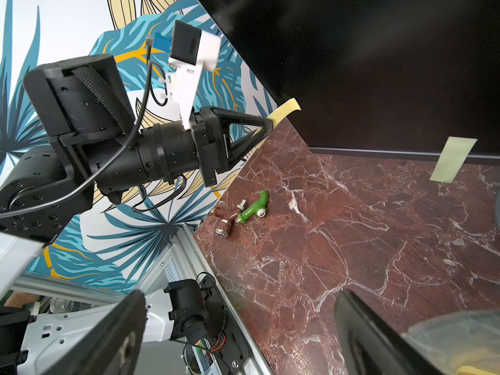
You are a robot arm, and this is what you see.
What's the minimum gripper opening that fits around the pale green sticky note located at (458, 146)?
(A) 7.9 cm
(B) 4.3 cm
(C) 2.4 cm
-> C
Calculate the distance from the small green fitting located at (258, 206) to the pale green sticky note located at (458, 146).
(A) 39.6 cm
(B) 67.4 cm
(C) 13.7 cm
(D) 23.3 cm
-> A
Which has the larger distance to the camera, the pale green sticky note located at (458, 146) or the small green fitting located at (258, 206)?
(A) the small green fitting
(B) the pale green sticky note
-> A
